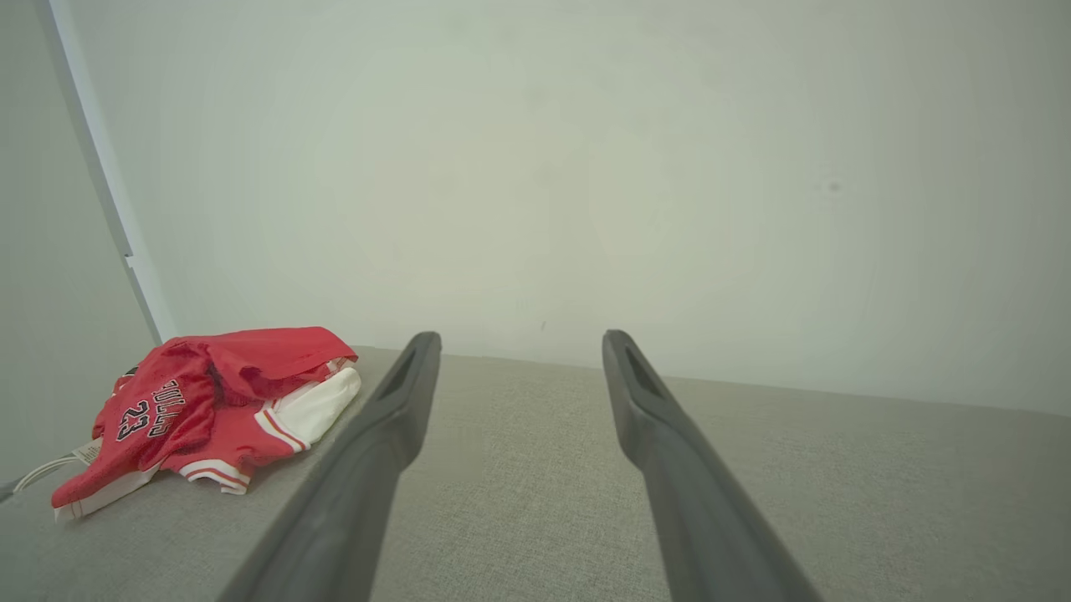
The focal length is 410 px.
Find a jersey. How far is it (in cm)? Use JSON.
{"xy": [209, 394], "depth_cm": 41.2}
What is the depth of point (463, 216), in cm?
63.3
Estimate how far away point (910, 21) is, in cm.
38.0
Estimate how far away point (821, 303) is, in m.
0.48
